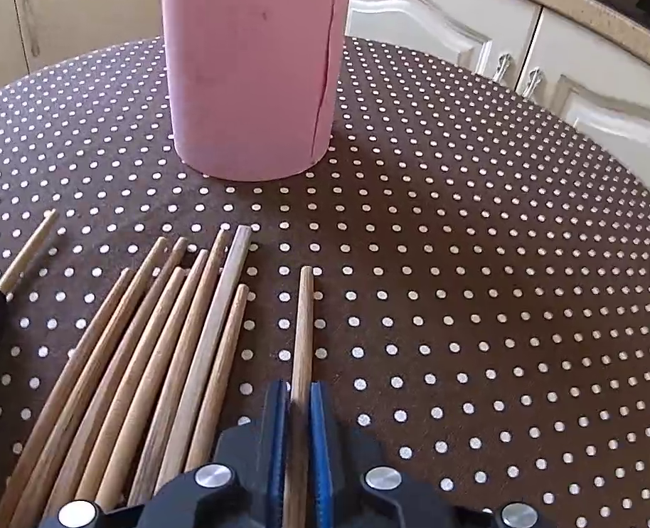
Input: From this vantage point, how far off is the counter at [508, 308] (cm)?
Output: Estimated at 16.8cm.
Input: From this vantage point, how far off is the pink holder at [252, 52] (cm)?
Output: Estimated at 15.4cm.
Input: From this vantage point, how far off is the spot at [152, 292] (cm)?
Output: Estimated at 14.7cm.
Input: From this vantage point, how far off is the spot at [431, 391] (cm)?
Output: Estimated at 13.9cm.
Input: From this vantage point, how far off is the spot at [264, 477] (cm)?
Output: Estimated at 7.8cm.
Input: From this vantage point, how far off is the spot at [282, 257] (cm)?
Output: Estimated at 17.0cm.
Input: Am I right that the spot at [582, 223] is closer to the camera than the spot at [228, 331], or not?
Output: no
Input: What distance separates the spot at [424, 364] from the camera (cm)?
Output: 14.6cm or so.
